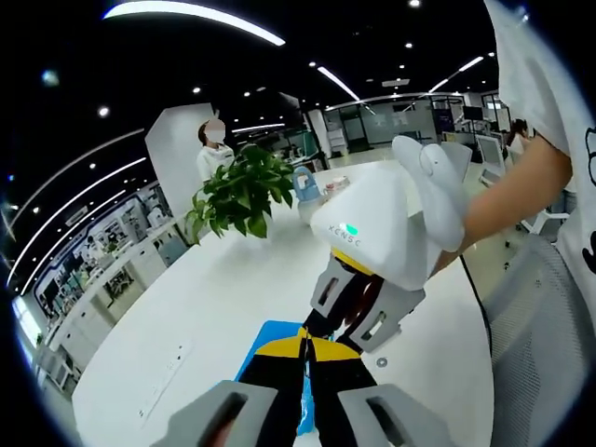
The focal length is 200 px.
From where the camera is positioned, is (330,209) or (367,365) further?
(367,365)

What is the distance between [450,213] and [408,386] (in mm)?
257

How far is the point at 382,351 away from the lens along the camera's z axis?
25.2 centimetres

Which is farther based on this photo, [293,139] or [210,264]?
[293,139]

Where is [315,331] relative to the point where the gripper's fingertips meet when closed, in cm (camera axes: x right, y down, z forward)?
(0.3, 2.5, 4.8)

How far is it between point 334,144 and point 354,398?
6.381m

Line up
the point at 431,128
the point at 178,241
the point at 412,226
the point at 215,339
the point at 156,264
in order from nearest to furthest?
1. the point at 412,226
2. the point at 215,339
3. the point at 156,264
4. the point at 178,241
5. the point at 431,128

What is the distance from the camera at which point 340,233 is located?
8.9 cm

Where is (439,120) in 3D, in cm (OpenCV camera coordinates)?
(367.1, -334.9, 380.7)

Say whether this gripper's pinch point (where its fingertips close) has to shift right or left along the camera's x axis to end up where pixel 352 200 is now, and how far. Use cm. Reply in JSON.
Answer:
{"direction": "right", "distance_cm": 1.8}

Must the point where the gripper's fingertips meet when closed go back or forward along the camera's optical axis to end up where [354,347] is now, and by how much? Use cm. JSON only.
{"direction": "forward", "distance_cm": 2.7}

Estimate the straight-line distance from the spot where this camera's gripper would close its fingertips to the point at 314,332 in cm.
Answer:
5.5

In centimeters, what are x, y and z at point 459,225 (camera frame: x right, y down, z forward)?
(6.4, -0.6, 6.4)

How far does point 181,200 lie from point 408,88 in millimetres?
6189

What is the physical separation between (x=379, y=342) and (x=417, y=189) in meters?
0.114

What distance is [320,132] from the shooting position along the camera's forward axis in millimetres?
5489

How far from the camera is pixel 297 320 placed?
1.186 feet

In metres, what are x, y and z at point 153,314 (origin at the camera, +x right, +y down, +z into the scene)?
(-0.549, 0.263, 0.497)

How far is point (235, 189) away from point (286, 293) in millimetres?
314

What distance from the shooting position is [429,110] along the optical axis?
3.873 metres

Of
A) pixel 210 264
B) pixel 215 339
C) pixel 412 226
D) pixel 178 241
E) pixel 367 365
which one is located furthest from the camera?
pixel 178 241

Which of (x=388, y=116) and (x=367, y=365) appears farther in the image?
(x=388, y=116)

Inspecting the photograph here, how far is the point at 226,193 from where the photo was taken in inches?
20.75

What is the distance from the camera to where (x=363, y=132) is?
200.89 inches

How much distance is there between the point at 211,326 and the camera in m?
0.401

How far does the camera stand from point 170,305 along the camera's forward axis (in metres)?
0.516

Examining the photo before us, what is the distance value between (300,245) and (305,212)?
13.8 centimetres
